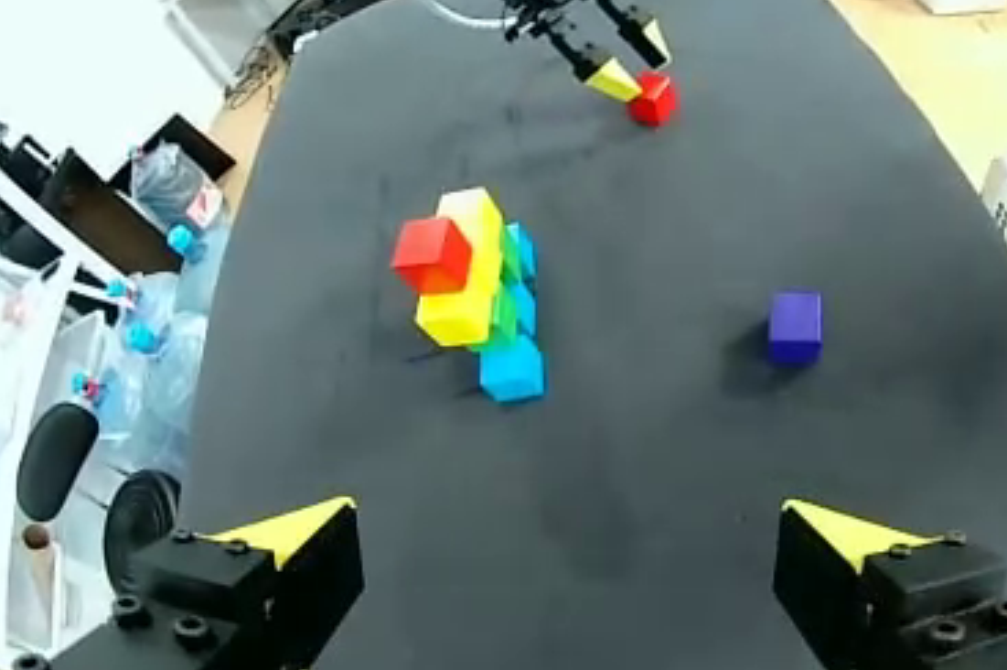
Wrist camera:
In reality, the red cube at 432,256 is 4.1 cm wide.
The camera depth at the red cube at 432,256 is 29.1 cm.
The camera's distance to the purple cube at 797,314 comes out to 30.8 cm.
